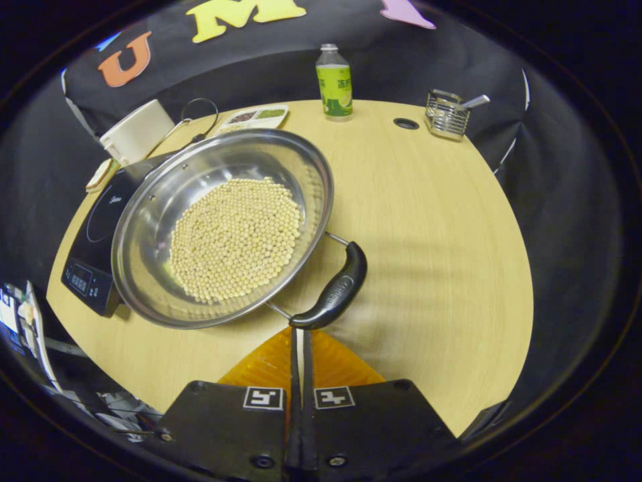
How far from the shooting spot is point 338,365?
93 mm

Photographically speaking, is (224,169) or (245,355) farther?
(224,169)

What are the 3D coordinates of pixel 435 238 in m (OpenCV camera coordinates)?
(0.135, -0.004, 0.229)

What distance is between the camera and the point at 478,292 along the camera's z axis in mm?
189

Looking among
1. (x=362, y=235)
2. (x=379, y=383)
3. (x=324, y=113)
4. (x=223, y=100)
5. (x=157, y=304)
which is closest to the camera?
(x=379, y=383)

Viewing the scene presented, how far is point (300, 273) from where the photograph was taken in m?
0.223

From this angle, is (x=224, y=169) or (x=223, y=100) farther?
(x=223, y=100)

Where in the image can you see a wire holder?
[447,114]

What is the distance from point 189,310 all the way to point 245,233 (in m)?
0.118

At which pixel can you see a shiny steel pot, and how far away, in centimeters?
(221,227), 24.5 centimeters

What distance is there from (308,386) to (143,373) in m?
0.268

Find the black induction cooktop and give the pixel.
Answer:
(91, 258)

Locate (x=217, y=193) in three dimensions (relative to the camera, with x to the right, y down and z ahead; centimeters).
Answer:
(-14.3, -7.6, 27.0)

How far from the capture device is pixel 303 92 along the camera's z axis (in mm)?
515

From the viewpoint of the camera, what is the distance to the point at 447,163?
0.981 feet

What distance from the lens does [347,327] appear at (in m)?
0.189

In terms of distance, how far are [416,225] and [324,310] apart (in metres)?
0.176

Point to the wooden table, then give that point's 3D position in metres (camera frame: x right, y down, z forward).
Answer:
[422,221], at (0.125, -0.028, 0.244)

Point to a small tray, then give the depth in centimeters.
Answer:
(255,118), 41.0 centimeters

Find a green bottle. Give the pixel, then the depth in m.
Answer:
[333,84], 0.296 m

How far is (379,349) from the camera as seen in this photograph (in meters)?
0.175

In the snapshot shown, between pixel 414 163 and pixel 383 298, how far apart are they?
24.4 centimetres

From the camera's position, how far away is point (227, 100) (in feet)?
1.711
